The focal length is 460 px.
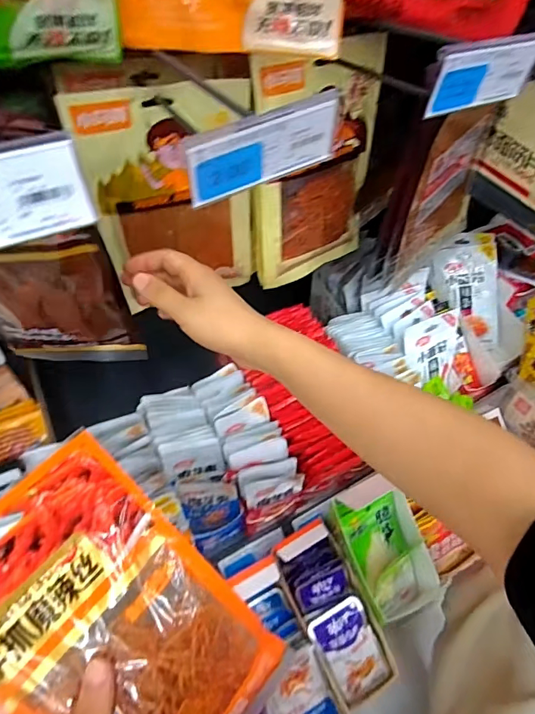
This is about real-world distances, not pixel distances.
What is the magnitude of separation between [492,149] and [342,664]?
0.656 m

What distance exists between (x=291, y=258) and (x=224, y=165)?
0.315m

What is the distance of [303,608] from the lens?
0.548 m

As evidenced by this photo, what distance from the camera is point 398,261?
59.0 cm

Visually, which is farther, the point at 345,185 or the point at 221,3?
the point at 345,185

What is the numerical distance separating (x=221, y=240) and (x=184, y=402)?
0.203 m

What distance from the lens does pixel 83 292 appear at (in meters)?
0.410

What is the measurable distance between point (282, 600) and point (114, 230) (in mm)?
480

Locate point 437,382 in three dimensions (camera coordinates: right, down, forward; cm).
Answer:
(23.6, 3.5, 64.0)

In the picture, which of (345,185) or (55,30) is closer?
(55,30)

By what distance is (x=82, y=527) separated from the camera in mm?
315

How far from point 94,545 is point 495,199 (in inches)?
24.67

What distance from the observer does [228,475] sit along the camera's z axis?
524mm

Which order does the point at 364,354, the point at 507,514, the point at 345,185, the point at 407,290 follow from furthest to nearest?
the point at 407,290 → the point at 364,354 → the point at 345,185 → the point at 507,514

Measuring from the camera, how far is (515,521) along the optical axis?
0.270 m

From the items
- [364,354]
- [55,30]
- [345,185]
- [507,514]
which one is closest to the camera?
[507,514]

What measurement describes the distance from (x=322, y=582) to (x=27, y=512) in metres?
0.378

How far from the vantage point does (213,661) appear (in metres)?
0.326

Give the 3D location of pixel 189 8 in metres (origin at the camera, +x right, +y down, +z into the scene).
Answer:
(-0.057, -0.253, 0.336)

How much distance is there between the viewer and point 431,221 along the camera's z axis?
59.5 centimetres

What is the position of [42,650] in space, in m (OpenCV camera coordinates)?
(-0.141, 0.184, 0.290)

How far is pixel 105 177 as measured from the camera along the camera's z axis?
0.442 metres

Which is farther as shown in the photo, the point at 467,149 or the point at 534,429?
the point at 534,429
